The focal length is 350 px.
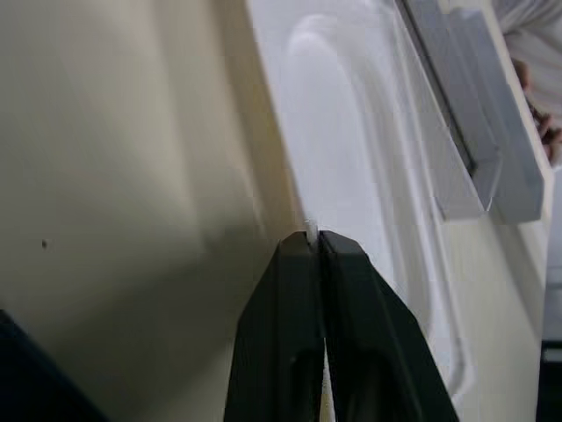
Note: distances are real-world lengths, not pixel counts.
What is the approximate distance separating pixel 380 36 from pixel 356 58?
33 millimetres

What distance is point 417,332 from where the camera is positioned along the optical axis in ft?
0.212

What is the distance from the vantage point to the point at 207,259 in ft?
0.310

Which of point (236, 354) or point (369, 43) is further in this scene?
point (369, 43)

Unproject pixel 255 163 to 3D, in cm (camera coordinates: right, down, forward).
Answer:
(-0.8, -1.6, 11.0)

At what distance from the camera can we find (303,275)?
0.237 ft

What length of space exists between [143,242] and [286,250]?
3.5 centimetres

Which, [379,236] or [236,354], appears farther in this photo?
[379,236]

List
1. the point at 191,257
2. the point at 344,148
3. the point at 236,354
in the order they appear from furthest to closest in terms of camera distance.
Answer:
the point at 344,148
the point at 191,257
the point at 236,354

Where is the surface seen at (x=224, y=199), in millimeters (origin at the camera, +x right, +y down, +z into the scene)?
(-17, -4, 103)

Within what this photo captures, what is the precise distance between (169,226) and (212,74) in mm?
53

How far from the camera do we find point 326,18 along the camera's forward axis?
15.7 centimetres

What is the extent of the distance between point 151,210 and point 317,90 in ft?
0.290

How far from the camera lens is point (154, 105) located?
0.095 m

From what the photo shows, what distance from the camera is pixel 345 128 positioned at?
0.151 meters

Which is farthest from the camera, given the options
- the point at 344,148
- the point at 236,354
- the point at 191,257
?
the point at 344,148

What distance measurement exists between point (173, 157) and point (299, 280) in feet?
0.165

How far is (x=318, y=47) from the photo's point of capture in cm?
14.9

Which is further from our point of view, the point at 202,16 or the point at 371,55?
the point at 371,55

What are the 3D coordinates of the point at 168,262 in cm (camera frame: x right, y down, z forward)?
(-2.8, 1.3, 8.7)

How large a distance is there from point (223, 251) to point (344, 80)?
0.343 feet

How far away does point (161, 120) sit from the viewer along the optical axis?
0.313ft

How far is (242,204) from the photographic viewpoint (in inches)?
4.10
